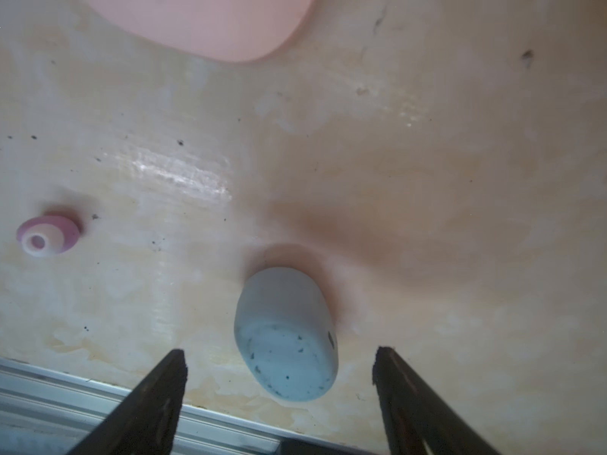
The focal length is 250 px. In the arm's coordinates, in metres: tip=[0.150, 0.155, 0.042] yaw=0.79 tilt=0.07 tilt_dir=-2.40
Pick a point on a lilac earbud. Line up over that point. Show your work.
Lilac earbud: pixel (47, 235)
Where the gripper would land: (280, 348)
Offset right in the image ≈ -0.091 m
Offset up in the image ≈ 0.038 m
Image right, in the arm's axes = (cos(yaw), sin(yaw)) = (cos(0.79), sin(0.79)) = (0.704, 0.710)
Image up, in the arm's axes = (-sin(yaw), cos(yaw)) = (-0.710, 0.704)
Move = offset right × image right + offset up × image up = -0.091 × (0.704, 0.710) + 0.038 × (-0.710, 0.704) = (-0.091, -0.038) m
Goal = tip + move = (0.150, 0.155) + (-0.091, -0.038) = (0.059, 0.117) m
Length of the move = √((-0.091)² + (-0.038)²) = 0.099 m
Lined up already (within 0.02 m)? 0.099 ≥ 0.02, so no
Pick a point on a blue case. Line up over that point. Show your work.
Blue case: pixel (286, 334)
Where the gripper would land: (280, 348)
Offset right in the image ≈ 0.003 m
Offset up in the image ≈ 0.007 m
Image right, in the arm's axes = (cos(yaw), sin(yaw)) = (cos(0.79), sin(0.79)) = (0.704, 0.710)
Image up, in the arm's axes = (-sin(yaw), cos(yaw)) = (-0.710, 0.704)
Move = offset right × image right + offset up × image up = 0.003 × (0.704, 0.710) + 0.007 × (-0.710, 0.704) = (-0.003, 0.007) m
Goal = tip + move = (0.150, 0.155) + (-0.003, 0.007) = (0.147, 0.162) m
Length of the move = √((-0.003)² + 0.007²) = 0.008 m
Lined up already (within 0.02 m)? 0.008 < 0.02, so yes
